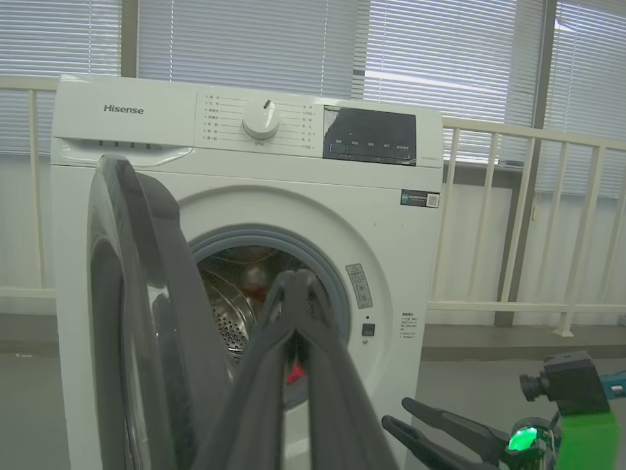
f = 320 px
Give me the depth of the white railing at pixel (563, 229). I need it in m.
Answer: 1.55 meters
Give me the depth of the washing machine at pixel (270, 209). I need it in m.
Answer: 0.49 meters
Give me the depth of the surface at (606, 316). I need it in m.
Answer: 1.63 meters
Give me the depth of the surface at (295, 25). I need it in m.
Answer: 1.31 meters
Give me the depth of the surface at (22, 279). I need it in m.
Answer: 1.18 meters
